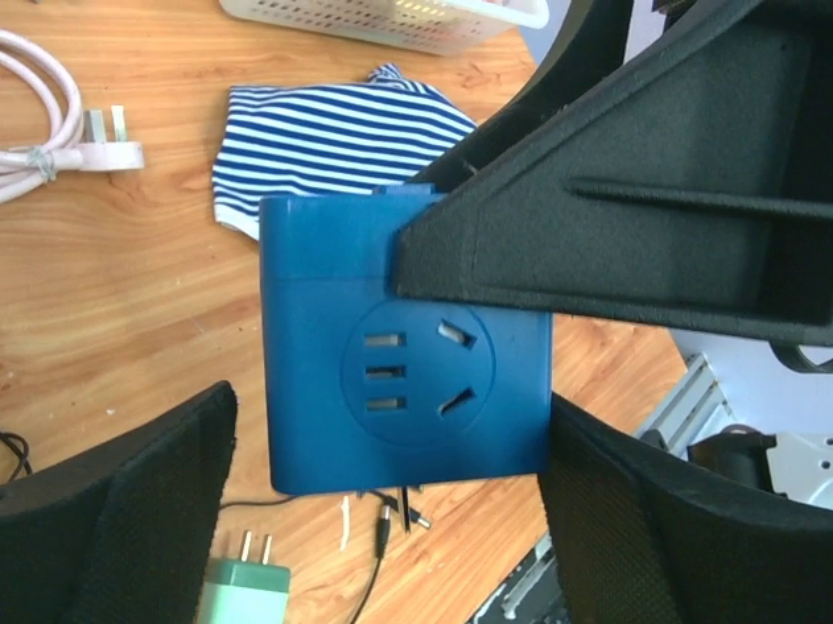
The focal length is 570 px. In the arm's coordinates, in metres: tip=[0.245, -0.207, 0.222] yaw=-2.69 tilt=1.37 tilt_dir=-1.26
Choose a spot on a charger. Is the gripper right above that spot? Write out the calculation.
Charger: pixel (244, 599)
Where the gripper would land: (378, 393)
Offset right in the image ≈ 0.049 m, ignoring height (the point only appears left of the landing spot because of the viewpoint)
Offset up in the image ≈ -0.049 m
Image right, in the arm's axes = (cos(yaw), sin(yaw)) = (cos(-2.69), sin(-2.69)) = (-0.900, -0.436)
Image up, in the arm's axes = (-sin(yaw), cos(yaw)) = (0.436, -0.900)
Move = offset right · image right + offset up · image up = 0.049 · (-0.900, -0.436) + (-0.049) · (0.436, -0.900) = (-0.065, 0.023) m
New position = tip + move = (0.245, -0.207) + (-0.065, 0.023) = (0.180, -0.184) m
Distance to move = √((-0.065)² + 0.023²) = 0.069 m
Lined up (within 0.02 m)? 0.069 ≥ 0.02, so no
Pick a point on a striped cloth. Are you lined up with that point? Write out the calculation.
Striped cloth: pixel (341, 137)
Where the gripper would land: (378, 393)
Offset right in the image ≈ 0.079 m, ignoring height (the point only appears left of the landing spot because of the viewpoint)
Offset up in the image ≈ 0.271 m
Image right, in the arm's axes = (cos(yaw), sin(yaw)) = (cos(-2.69), sin(-2.69)) = (-0.900, -0.436)
Image up, in the arm's axes = (-sin(yaw), cos(yaw)) = (0.436, -0.900)
Move = offset right · image right + offset up · image up = 0.079 · (-0.900, -0.436) + 0.271 · (0.436, -0.900) = (0.047, -0.278) m
New position = tip + move = (0.245, -0.207) + (0.047, -0.278) = (0.292, -0.485) m
Distance to move = √(0.047² + (-0.278)²) = 0.282 m
Lined up (within 0.02 m)? 0.282 ≥ 0.02, so no
